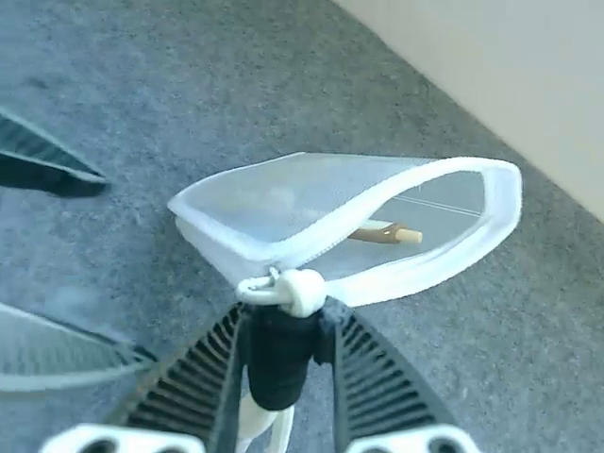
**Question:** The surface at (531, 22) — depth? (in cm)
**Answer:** 37.4 cm

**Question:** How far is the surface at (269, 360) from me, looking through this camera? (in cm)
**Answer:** 11.8 cm

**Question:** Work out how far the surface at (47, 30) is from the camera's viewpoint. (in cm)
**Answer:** 40.1 cm

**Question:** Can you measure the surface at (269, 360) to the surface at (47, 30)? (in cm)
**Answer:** 43.3 cm

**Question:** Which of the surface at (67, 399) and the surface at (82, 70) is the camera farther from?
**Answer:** The surface at (82, 70)

